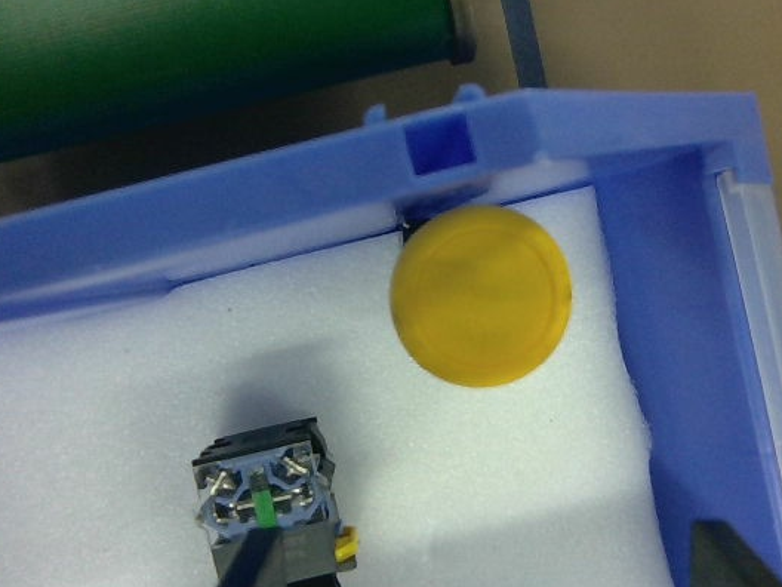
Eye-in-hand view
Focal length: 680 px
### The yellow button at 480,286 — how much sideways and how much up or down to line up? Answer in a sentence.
The in-plane displacement between the gripper axis and the yellow button at 480,286 amounts to 0.002 m left and 0.061 m up.

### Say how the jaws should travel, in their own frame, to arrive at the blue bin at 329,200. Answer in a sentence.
In the end effector's own frame, reaching the blue bin takes a move of 0.028 m left, 0.078 m up and 0.046 m back.

